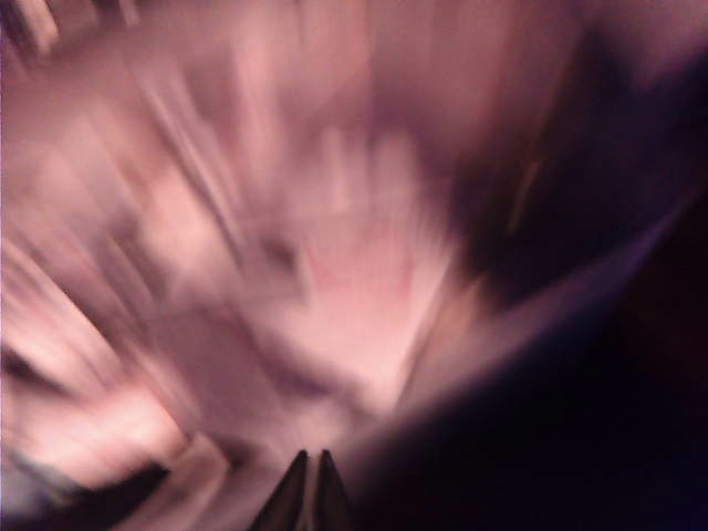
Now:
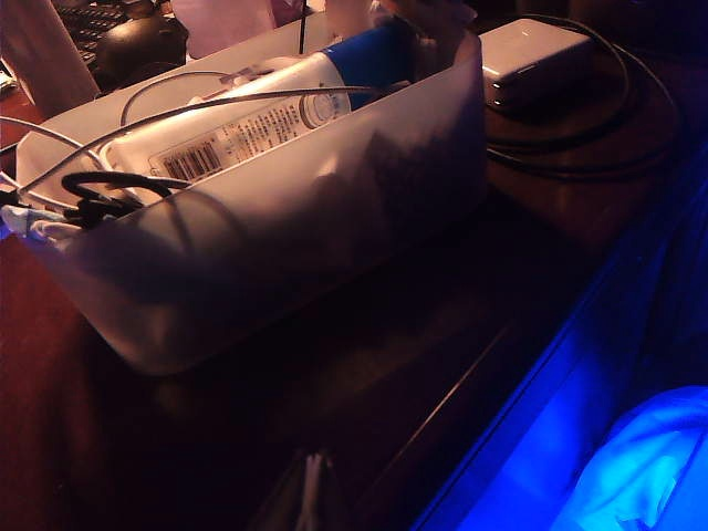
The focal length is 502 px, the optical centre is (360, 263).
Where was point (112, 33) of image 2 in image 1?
out of view
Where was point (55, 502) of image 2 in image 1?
out of view
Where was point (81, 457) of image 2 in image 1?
out of view
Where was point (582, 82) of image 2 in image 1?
out of view
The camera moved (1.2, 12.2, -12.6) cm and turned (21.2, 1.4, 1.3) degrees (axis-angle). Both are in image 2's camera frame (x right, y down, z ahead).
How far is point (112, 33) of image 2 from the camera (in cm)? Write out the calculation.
Match in image 1: out of view, so can't triangulate
Depth by eye ~ 55.6 cm
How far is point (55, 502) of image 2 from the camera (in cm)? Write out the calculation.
Match in image 1: out of view, so can't triangulate
Depth by eye ~ 20.6 cm
